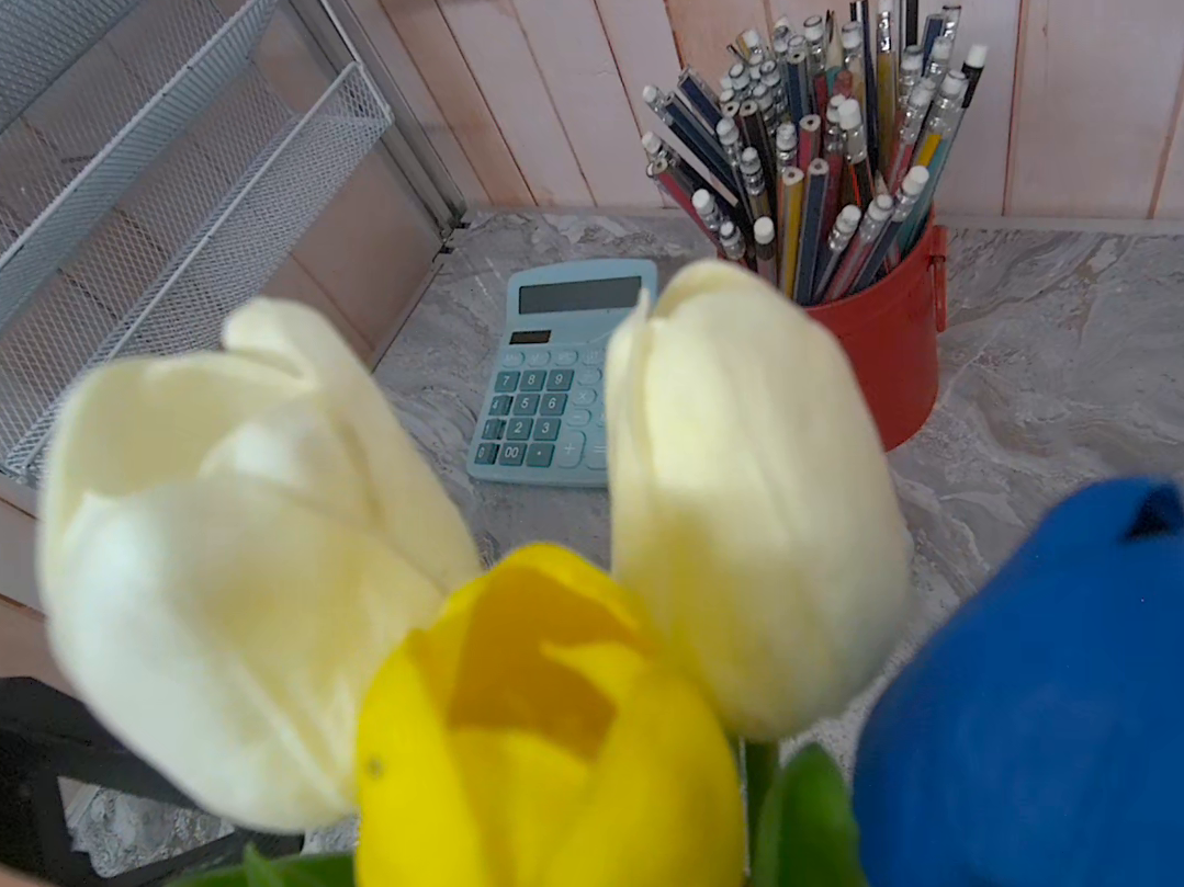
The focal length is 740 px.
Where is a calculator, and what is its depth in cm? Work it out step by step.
Location: (540, 441)
Edge pixels: (537, 484), (588, 261)
Apparent span = sqrt((588 - 537)**2 + (484 - 261)**2) = 229 px
Actual span ~ 15.8 cm
Depth = focal length * actual span / apparent span = 740 * 15.8 / 229 = 51.1 cm
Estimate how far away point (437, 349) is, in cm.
60.1
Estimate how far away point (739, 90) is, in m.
0.29
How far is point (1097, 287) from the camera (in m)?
0.40
